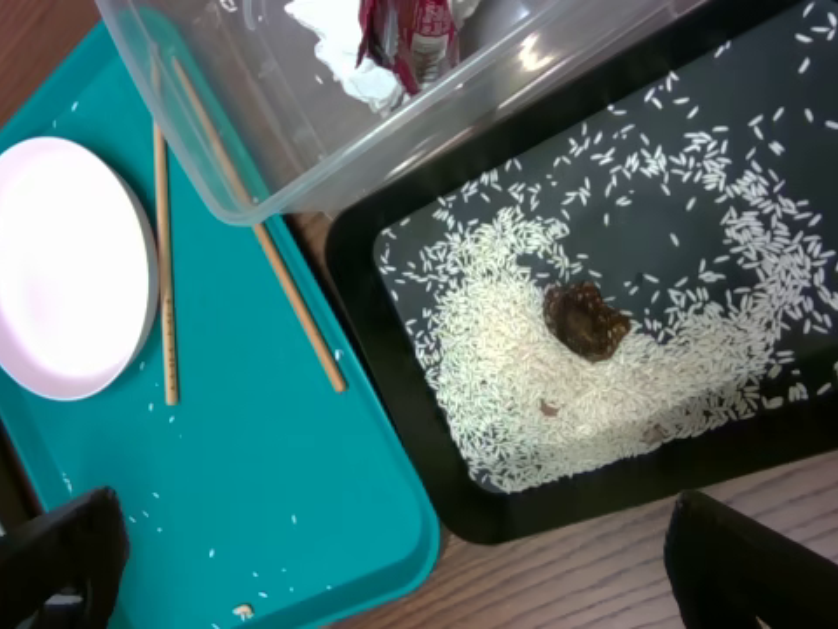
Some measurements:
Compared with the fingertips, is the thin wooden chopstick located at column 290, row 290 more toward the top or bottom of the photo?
Top
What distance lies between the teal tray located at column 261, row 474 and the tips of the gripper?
303 millimeters
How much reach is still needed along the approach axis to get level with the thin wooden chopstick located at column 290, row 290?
252 millimeters
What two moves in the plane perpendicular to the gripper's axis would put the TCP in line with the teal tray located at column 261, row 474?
Left: 90 millimeters, then down: 183 millimeters
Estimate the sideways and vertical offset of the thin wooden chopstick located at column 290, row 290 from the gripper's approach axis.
Left: 65 millimeters, then down: 62 millimeters
